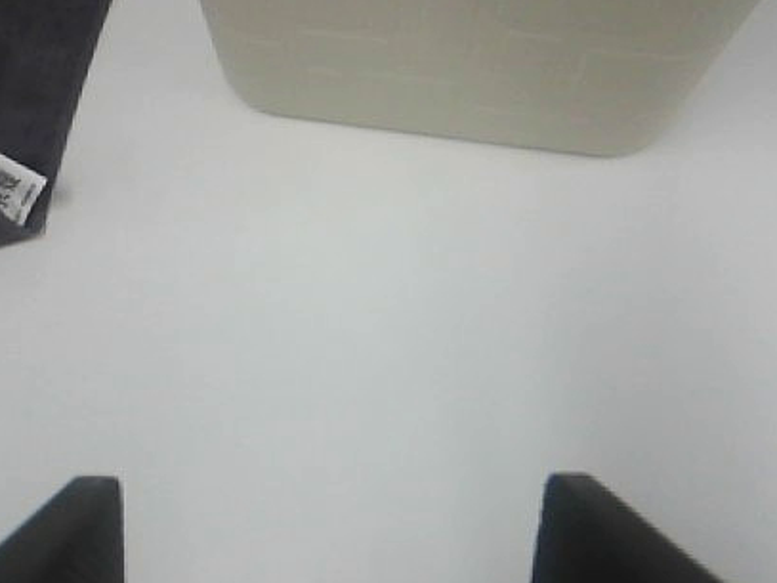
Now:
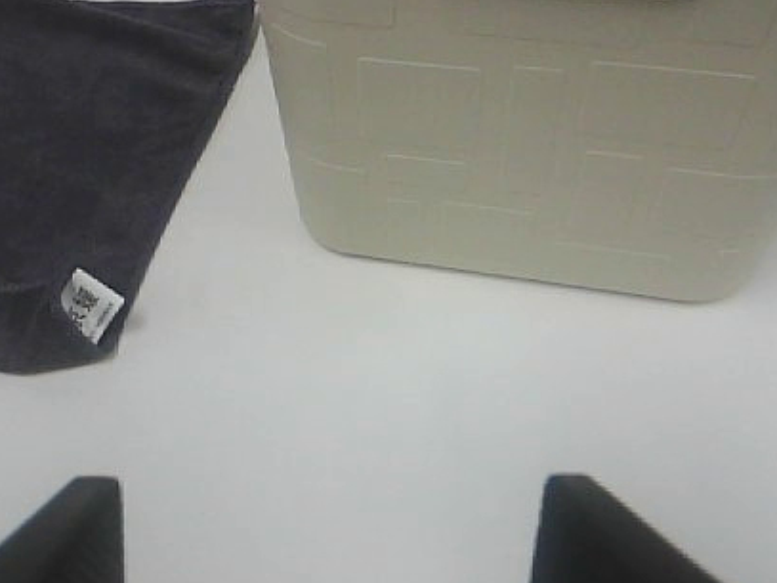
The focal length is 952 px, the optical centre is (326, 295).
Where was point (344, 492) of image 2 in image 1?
[277, 363]
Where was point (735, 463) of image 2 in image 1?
[637, 320]
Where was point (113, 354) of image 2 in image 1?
[42, 231]
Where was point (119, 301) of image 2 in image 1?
[41, 181]
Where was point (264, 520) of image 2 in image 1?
[203, 394]
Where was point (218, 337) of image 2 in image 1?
[147, 208]
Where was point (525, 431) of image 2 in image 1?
[446, 295]
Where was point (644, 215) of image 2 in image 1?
[564, 86]
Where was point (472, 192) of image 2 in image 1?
[394, 64]
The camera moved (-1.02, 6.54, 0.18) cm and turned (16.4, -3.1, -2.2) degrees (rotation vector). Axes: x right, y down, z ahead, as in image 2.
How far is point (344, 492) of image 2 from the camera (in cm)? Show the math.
Match in image 1: (277, 363)
Lens distortion: small
With the camera's turn undone = (277, 363) rotated by (-16.4, 3.1, 2.2) degrees = (319, 649)
Disparity in y = 649 - 492 = 157 px
Pixels from centre = 649 - 295 = 354 px
Depth = (focal length * move down - pixels from centre * move ahead) / disparity = (952 * 6.54 - 354 * 0.18) / 157 = (6226.08 - 63.72) / 157 = 6162.36 / 157 = 39.3 cm
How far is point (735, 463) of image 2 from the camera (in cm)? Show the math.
Match in image 1: (637, 320)
Lens distortion: small
With the camera's turn undone = (637, 320) rotated by (-16.4, 3.1, 2.2) degrees = (707, 620)
Disparity in y = 620 - 463 = 157 px
Pixels from centre = 620 - 295 = 325 px
Depth = (focal length * move down - pixels from centre * move ahead) / disparity = (952 * 6.54 - 325 * 0.18) / 157 = (6226.08 - 58.5) / 157 = 6167.58 / 157 = 39.3 cm
